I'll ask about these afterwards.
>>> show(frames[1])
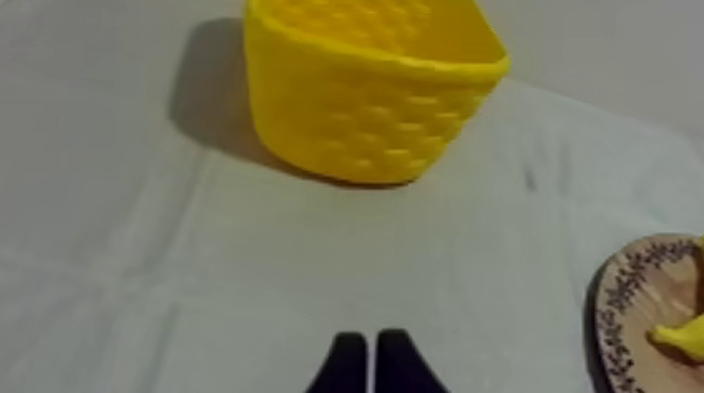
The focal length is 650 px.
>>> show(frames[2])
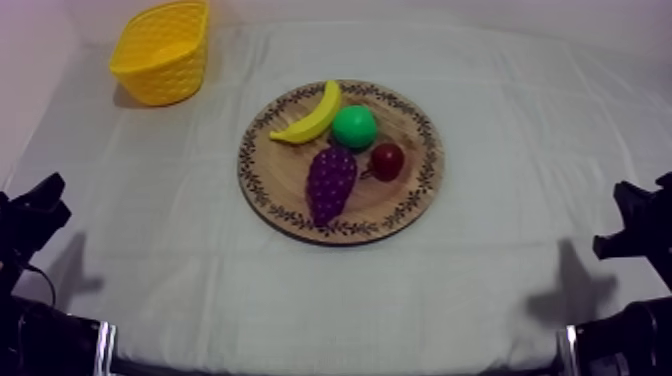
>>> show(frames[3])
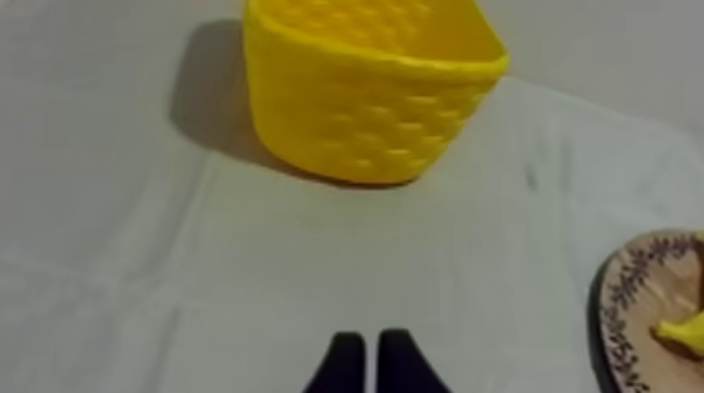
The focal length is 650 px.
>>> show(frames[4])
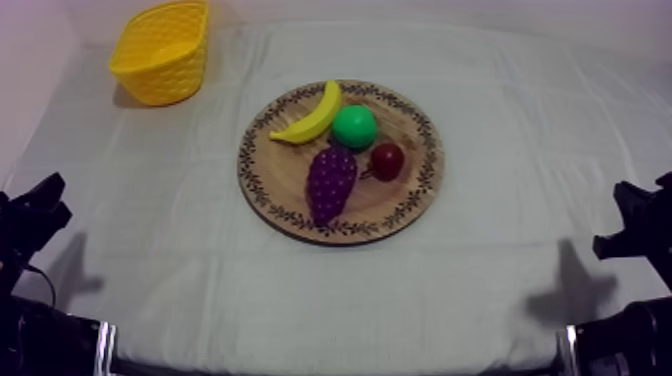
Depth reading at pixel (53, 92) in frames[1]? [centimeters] Along the camera's viewing axis, pixel (53, 92) in frames[1] is 47.6 cm out.
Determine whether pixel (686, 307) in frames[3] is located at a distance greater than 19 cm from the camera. yes
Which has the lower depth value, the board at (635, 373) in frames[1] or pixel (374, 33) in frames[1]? For the board at (635, 373) in frames[1] versus pixel (374, 33) in frames[1], closer to the camera is the board at (635, 373) in frames[1].
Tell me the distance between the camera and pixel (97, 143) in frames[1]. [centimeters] The camera is separated from pixel (97, 143) in frames[1] by 44.0 cm.
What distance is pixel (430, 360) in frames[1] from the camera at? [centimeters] In camera coordinates, pixel (430, 360) in frames[1] has a depth of 36.2 cm.
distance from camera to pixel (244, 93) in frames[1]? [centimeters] Measured from the camera, pixel (244, 93) in frames[1] is 54.0 cm away.
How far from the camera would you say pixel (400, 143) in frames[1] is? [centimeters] The picture puts pixel (400, 143) in frames[1] at a depth of 44.6 cm.
